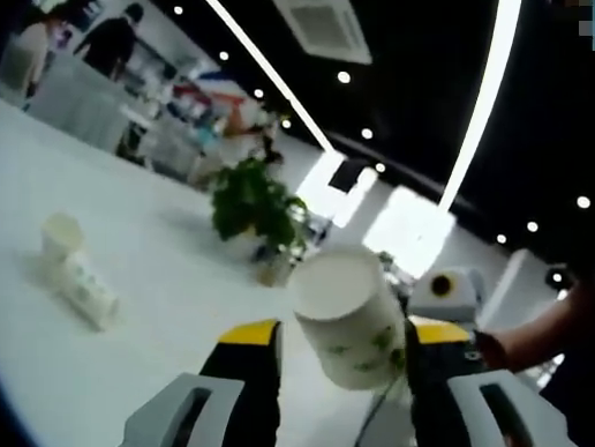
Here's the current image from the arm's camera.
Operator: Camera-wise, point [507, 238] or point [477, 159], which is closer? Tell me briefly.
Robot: The closer one is point [477, 159].
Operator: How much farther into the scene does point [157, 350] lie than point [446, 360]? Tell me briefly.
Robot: Close to 0.21 metres.
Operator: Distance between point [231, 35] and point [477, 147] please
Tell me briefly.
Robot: They're about 4.96 metres apart.
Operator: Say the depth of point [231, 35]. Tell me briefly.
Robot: 3.80 metres.
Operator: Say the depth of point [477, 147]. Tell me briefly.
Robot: Somewhere near 2.62 metres.
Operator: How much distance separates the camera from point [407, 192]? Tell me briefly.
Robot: I'd say 5.18 metres.
